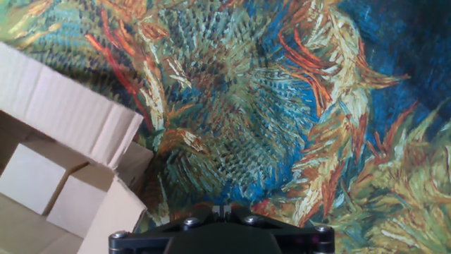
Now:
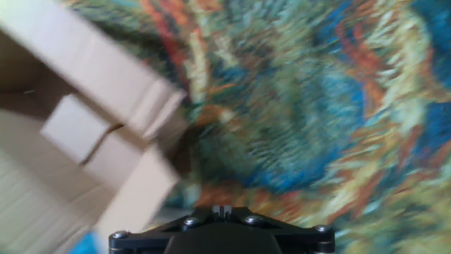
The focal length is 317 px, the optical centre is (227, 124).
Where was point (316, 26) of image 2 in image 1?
[260, 37]
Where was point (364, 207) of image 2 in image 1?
[334, 201]
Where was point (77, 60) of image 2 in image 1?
[28, 99]
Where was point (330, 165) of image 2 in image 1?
[296, 166]
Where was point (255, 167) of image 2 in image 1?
[226, 182]
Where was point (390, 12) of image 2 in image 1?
[322, 14]
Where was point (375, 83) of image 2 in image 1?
[321, 81]
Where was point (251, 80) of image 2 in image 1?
[208, 97]
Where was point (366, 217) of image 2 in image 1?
[338, 210]
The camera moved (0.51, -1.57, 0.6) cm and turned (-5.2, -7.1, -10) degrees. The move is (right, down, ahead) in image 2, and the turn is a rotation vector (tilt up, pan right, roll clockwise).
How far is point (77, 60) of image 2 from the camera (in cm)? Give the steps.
In image 1: (28, 99)
Lens distortion: small
Without the rotation = (28, 99) rotated by (5.2, 7.1, 10) degrees = (86, 43)
Parallax in y = 43 - 60 = -17 px
Pixels from centre = 43 - 124 = -81 px
Depth = (focal length · move down - pixels from centre · move ahead) / parallax = (317 · (-1.57) - (-81) · 0.6) / (-17) = (-497.69 - (-48.6)) / (-17) = -449.09 / (-17) = 26.4 cm
